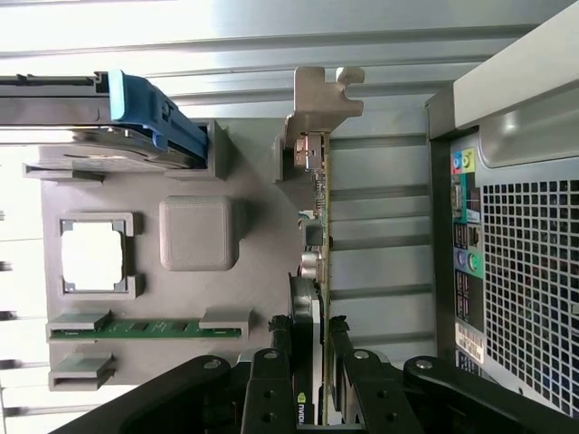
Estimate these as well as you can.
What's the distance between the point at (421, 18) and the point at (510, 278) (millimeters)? around 203 mm
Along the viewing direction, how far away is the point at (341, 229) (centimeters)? around 28.2 cm
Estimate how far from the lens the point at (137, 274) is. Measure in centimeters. around 27.5 cm
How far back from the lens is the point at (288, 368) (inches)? around 3.9 in
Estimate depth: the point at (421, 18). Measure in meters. around 0.271 m
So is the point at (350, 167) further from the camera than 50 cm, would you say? no
